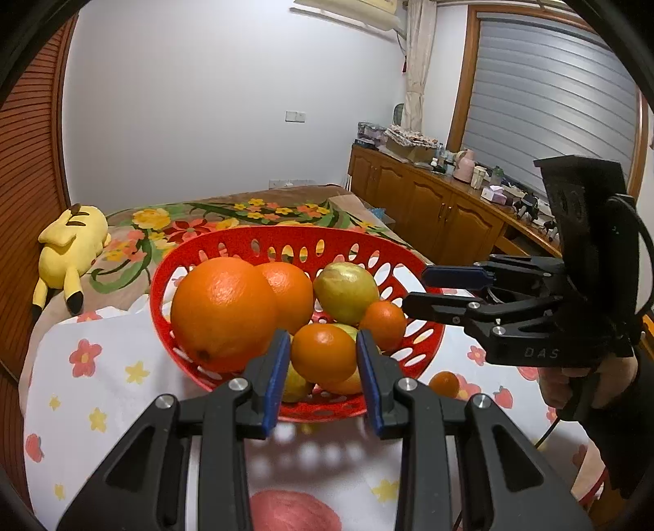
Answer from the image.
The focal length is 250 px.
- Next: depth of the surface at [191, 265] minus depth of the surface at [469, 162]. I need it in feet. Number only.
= -3.9
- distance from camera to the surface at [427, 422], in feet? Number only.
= 0.2
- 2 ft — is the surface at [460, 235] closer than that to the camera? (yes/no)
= no
